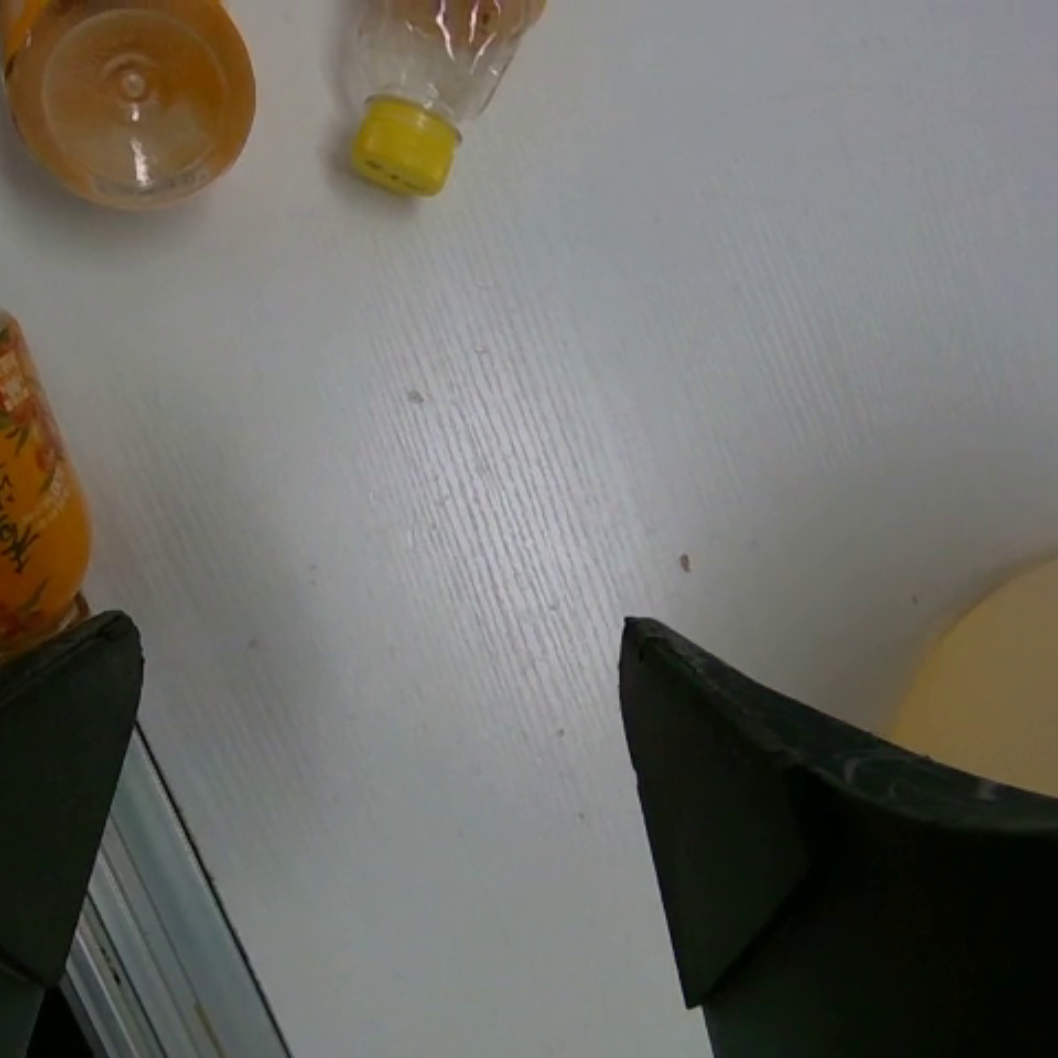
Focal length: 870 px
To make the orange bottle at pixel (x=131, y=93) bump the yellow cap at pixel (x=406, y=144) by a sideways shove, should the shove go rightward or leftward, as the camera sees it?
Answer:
Rightward
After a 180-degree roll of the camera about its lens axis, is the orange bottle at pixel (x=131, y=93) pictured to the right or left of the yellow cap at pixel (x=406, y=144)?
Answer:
Right
